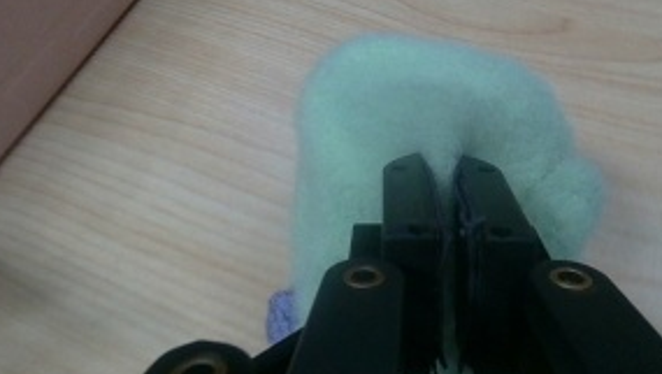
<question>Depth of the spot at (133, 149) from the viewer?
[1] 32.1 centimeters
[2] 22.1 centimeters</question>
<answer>[2] 22.1 centimeters</answer>
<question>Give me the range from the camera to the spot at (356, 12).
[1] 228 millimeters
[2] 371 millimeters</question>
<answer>[1] 228 millimeters</answer>
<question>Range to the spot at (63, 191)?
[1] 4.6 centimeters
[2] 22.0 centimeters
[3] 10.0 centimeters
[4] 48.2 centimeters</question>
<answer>[2] 22.0 centimeters</answer>
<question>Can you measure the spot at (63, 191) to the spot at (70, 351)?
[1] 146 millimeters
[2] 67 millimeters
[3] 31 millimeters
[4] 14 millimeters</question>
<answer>[2] 67 millimeters</answer>
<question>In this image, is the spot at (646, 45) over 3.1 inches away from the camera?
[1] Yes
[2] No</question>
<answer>[1] Yes</answer>
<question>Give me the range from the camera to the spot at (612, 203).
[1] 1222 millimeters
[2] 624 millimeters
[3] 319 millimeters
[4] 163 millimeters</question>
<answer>[4] 163 millimeters</answer>
